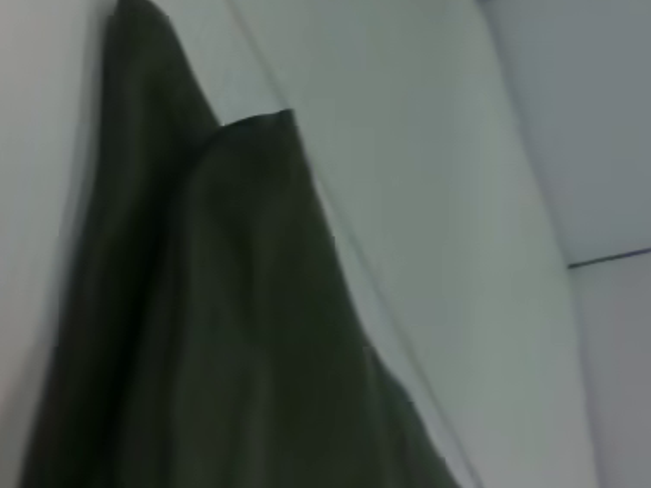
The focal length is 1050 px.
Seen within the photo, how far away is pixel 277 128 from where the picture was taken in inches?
10.99

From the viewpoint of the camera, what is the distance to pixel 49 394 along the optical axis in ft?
0.697

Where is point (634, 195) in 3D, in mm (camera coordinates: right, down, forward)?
(336, -53, 1174)

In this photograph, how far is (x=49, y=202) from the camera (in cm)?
22.9

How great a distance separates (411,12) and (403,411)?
12.98 inches

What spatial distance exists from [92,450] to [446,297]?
38.5cm

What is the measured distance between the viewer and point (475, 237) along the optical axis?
2.334ft

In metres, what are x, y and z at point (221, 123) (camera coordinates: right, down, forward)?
(-0.033, -0.039, 0.332)

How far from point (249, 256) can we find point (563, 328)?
2.800ft

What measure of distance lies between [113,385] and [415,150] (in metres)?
0.390

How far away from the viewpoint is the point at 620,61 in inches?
41.21

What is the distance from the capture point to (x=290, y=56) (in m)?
0.414

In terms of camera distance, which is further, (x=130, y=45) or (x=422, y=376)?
(x=422, y=376)

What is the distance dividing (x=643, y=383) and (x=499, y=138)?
0.359m

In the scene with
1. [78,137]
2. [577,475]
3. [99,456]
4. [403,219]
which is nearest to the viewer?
[99,456]

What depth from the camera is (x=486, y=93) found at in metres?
0.913

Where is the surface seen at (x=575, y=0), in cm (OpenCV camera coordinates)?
(23.3, -22.8, 99.8)

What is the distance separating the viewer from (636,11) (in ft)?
3.297

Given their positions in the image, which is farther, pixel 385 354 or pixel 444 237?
pixel 444 237

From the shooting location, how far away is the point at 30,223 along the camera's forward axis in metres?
0.220

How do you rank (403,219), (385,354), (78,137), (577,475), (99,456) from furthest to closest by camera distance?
(577,475) → (403,219) → (385,354) → (78,137) → (99,456)
